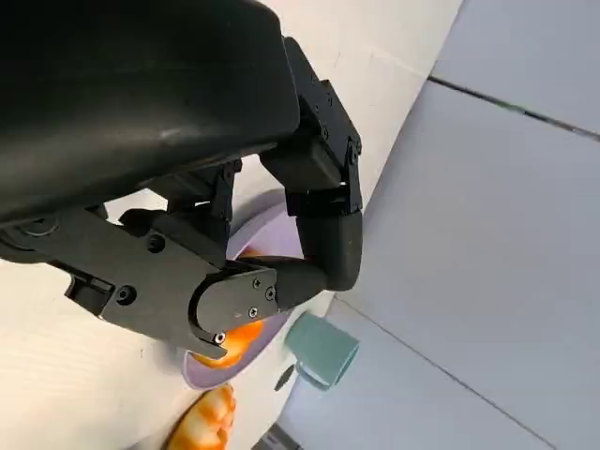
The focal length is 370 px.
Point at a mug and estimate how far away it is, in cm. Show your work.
Pixel: (322, 351)
Edges: (289, 331), (346, 369)
Span in pixels = √((346 - 289)² + (369 - 331)²) = 69 px
Actual span ≈ 9.8 cm
Distance from the camera = focal length · actual span / span in pixels = 370 · 9.8 / 69 = 52.6 cm
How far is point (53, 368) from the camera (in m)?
0.215
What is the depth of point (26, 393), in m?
0.207
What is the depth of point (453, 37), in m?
0.509
